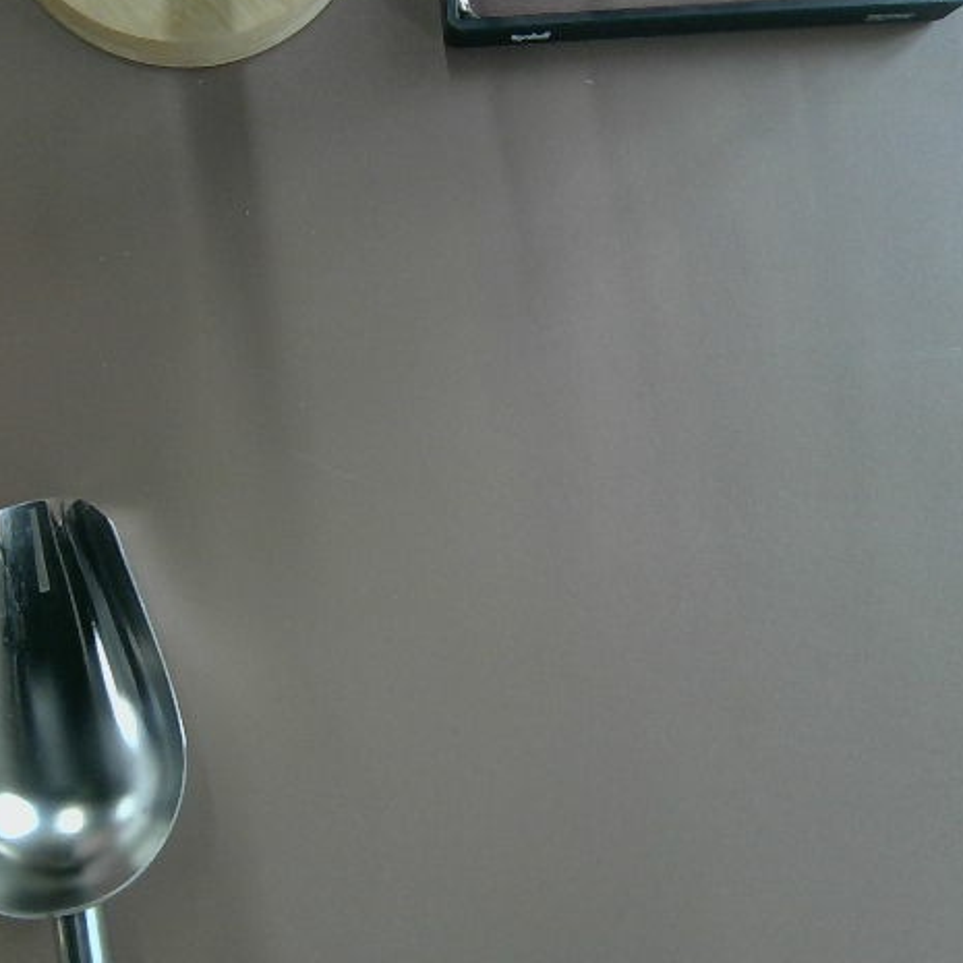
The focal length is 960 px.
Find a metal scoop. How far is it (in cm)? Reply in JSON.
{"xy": [46, 734], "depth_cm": 35.0}
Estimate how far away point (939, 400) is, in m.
0.393
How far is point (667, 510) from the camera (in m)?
0.387
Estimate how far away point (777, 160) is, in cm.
39.2
